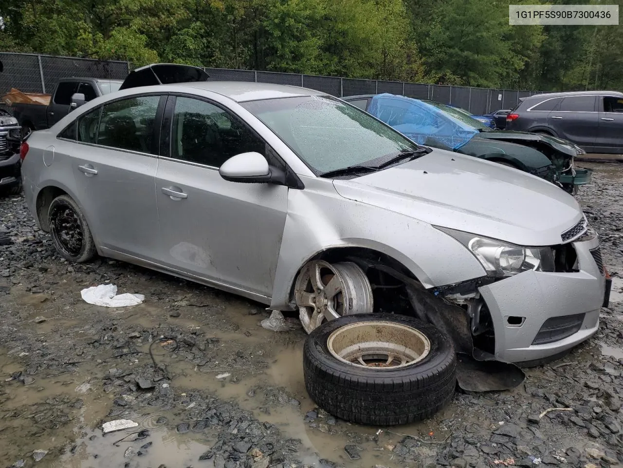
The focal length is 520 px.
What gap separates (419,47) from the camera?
123ft

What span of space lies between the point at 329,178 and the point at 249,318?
1.33 meters

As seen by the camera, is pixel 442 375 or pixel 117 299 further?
pixel 117 299

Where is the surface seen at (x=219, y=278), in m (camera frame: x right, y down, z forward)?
(-0.66, 0.32, 3.78)

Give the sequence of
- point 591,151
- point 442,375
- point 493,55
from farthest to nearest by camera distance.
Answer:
point 493,55
point 591,151
point 442,375

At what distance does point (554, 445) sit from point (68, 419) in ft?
8.10

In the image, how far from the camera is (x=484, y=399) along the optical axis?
2.88 metres

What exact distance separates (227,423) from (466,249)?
1557 mm

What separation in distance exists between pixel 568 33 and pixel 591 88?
22.2 ft

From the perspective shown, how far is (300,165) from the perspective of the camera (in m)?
3.34

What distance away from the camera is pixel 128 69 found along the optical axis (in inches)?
659

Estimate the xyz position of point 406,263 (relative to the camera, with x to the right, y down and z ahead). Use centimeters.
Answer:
(53, 16, 292)

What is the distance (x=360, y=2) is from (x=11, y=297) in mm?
28272

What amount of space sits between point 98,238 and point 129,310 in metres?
0.83

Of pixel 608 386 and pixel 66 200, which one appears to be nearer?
pixel 608 386

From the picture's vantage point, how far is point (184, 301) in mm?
4273

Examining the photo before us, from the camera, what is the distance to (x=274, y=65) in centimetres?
2766

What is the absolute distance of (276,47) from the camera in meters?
27.5

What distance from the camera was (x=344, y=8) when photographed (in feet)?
91.9

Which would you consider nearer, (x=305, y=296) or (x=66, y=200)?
(x=305, y=296)

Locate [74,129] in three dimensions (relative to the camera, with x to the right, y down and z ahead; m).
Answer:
(-2.13, -0.94, 4.70)

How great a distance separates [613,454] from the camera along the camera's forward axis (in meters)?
2.44

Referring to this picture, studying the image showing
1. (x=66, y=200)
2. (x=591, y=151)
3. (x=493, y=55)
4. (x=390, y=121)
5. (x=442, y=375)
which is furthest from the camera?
(x=493, y=55)
